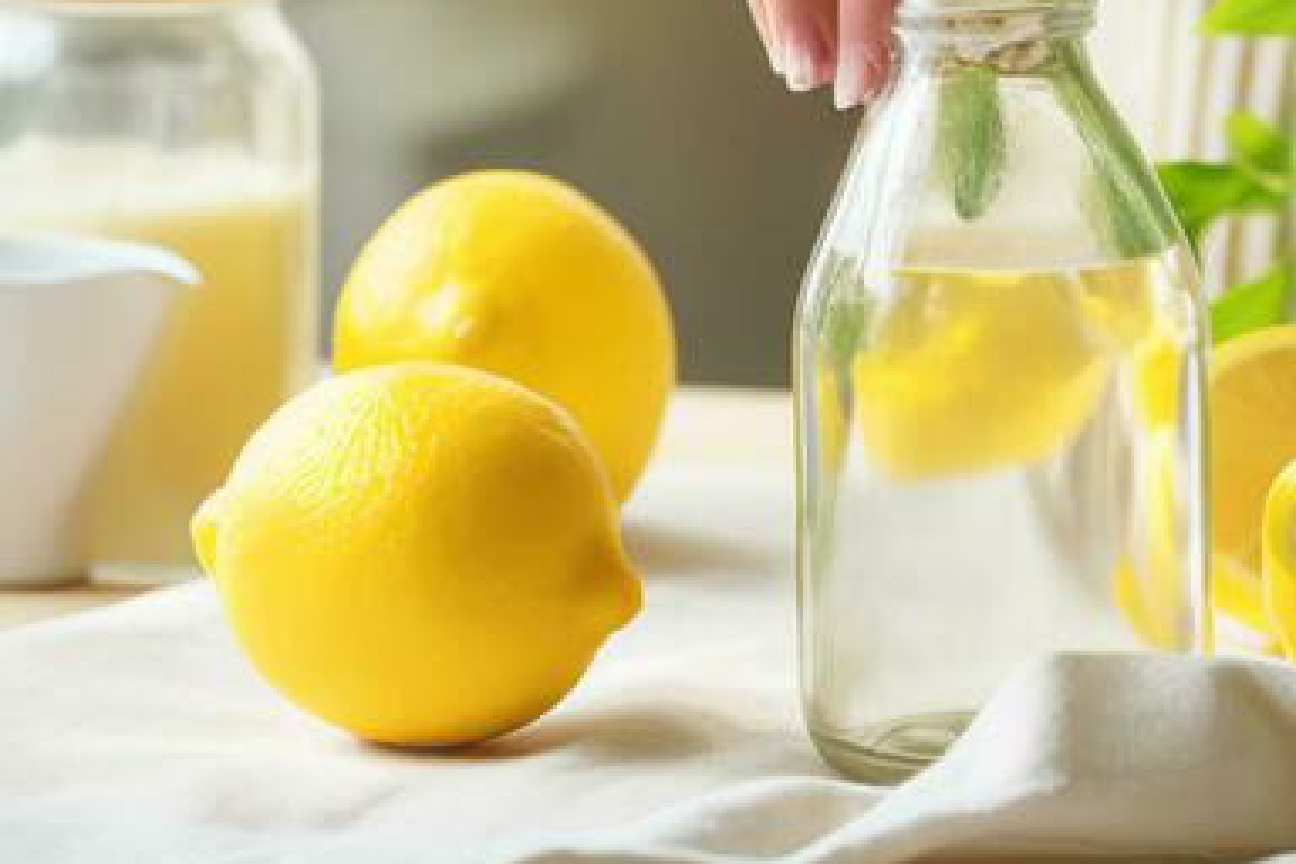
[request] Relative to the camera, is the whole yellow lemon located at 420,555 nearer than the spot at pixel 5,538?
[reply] Yes.
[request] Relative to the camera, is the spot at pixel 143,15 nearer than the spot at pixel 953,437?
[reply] No.
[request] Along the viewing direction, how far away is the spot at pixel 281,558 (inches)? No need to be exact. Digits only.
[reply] 38
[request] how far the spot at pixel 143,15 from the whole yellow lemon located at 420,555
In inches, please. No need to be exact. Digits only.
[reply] 10
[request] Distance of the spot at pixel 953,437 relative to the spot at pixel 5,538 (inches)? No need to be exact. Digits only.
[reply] 10
